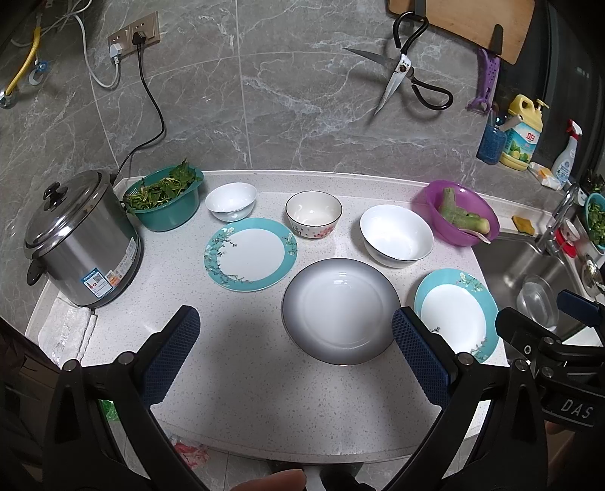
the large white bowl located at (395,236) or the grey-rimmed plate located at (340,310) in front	the grey-rimmed plate
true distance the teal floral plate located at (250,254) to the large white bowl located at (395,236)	30.3 centimeters
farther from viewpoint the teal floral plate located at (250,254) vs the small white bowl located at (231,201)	the small white bowl
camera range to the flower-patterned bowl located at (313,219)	49.4 centimeters
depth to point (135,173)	55.4 centimeters
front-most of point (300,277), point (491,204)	point (300,277)
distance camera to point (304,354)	31.0 centimeters
